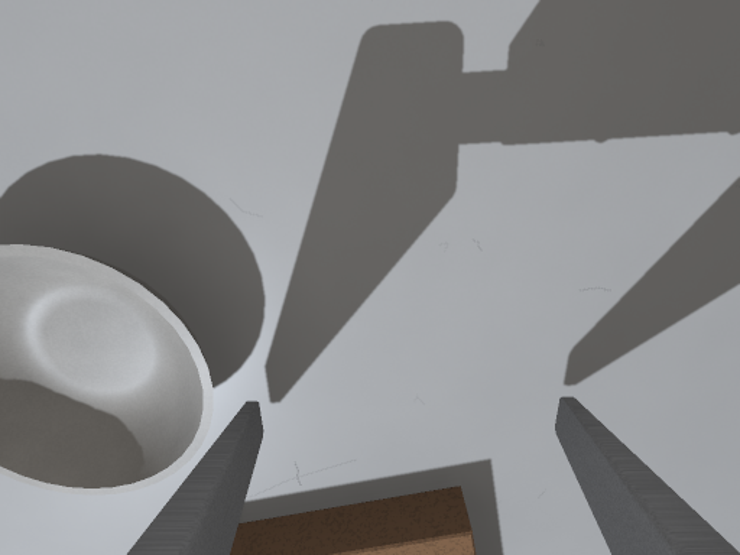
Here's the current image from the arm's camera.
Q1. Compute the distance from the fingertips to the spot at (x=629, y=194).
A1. 0.100 m

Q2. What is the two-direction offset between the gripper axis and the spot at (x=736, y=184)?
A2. Right: 0.098 m / up: 0.077 m

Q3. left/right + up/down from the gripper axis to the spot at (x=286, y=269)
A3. Left: 0.040 m / up: 0.050 m

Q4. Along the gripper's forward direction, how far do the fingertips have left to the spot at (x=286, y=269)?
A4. 0.009 m

